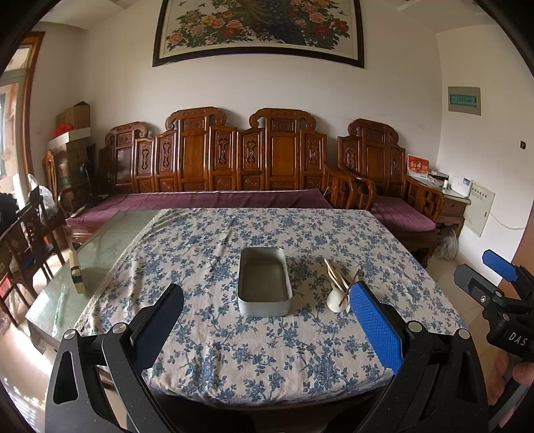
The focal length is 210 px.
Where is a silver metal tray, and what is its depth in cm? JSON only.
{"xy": [264, 286], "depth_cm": 52.4}
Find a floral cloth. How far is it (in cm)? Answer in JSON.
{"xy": [314, 354], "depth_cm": 34.7}
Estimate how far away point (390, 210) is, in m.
1.248
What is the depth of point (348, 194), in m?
1.146
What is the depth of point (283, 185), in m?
1.567
